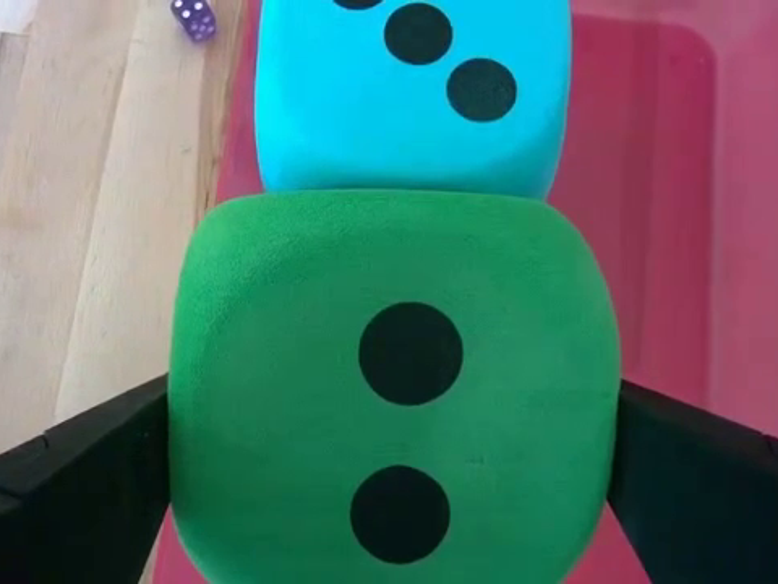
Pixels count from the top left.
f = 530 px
Horizontally, the tiny purple die at [201, 31] is offset from the gripper to the left.
The horizontal offset in the image from the tool tip to the teal die at [410, 90] is 0.3 inches to the right.
The along-axis distance from the fingertips to the tiny purple die at [201, 31] works out to 5.7 inches.
